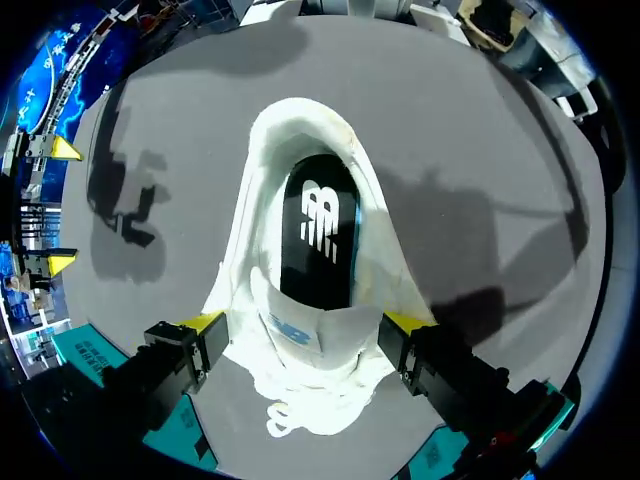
Query: How far does the surface at (x=243, y=142) lie from the point of view of this shot?
Result: 0.203 m
Query: Camera distance of the surface at (x=284, y=81)?
Result: 0.195 m
Query: Say how far the surface at (x=243, y=142) is from the surface at (x=413, y=94).
Result: 0.199 m
